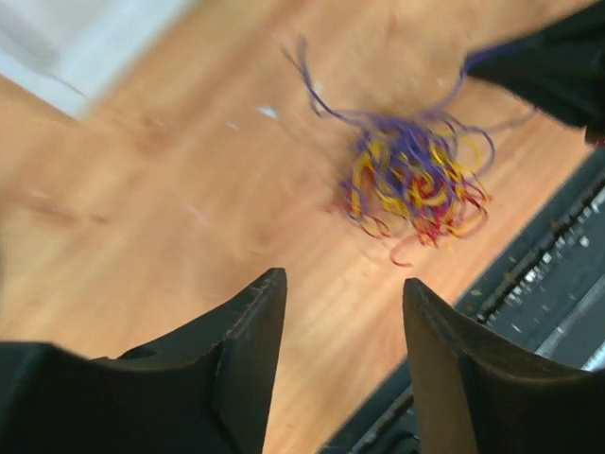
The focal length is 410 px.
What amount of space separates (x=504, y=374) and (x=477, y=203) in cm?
31.1

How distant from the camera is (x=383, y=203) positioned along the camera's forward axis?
1.086ft

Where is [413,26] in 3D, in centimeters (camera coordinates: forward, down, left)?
(31.5, -15.9, -8.8)

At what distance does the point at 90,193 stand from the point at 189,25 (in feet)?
0.455

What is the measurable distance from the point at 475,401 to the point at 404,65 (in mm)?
306

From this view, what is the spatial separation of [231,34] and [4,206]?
198mm

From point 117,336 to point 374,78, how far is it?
0.279 meters

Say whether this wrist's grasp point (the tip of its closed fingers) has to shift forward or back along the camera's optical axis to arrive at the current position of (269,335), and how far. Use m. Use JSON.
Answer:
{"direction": "back", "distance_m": 0.027}

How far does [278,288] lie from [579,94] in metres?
0.192

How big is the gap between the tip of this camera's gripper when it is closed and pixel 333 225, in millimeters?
183

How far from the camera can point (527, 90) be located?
223mm

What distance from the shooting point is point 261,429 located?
0.114 meters

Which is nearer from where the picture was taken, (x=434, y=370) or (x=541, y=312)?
(x=434, y=370)

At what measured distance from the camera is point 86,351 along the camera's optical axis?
0.321 meters

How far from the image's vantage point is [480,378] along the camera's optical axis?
0.061 metres

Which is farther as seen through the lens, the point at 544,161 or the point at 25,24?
the point at 544,161

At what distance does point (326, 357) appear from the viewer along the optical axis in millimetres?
344

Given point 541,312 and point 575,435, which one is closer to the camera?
point 575,435

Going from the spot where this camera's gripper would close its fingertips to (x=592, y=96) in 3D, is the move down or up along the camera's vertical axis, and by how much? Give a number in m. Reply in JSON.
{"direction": "up", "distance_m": 0.089}

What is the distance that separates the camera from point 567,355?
0.369m

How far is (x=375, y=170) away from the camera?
1.070ft

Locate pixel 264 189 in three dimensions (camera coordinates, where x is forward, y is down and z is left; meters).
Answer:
(0.320, -0.029, 0.028)

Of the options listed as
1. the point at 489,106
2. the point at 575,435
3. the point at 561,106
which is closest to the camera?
the point at 575,435

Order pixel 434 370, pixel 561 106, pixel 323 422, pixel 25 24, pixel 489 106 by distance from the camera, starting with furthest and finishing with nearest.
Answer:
pixel 323 422, pixel 489 106, pixel 25 24, pixel 561 106, pixel 434 370

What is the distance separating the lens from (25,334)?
0.314 metres

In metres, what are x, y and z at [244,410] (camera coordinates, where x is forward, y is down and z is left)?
(0.093, 0.041, 0.013)

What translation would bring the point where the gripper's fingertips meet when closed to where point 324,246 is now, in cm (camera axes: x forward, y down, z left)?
(18.3, -0.4, -0.3)
